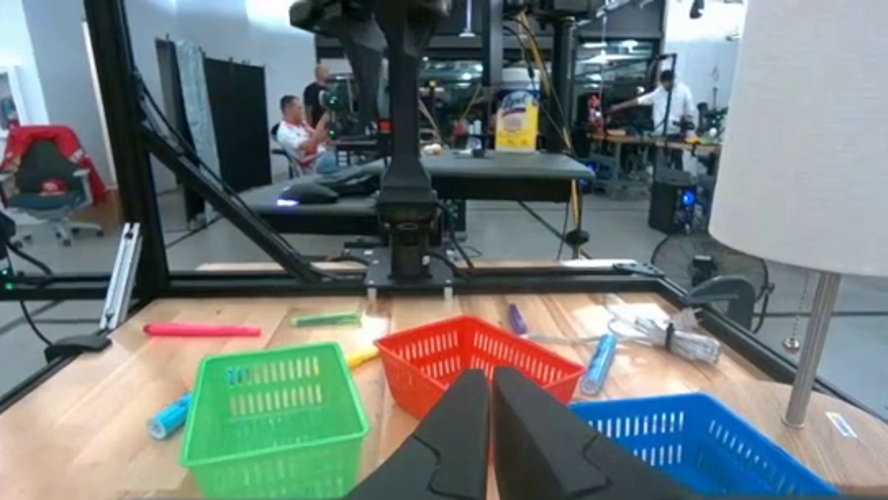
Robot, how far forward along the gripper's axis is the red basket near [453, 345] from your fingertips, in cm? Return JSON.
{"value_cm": 37.4}

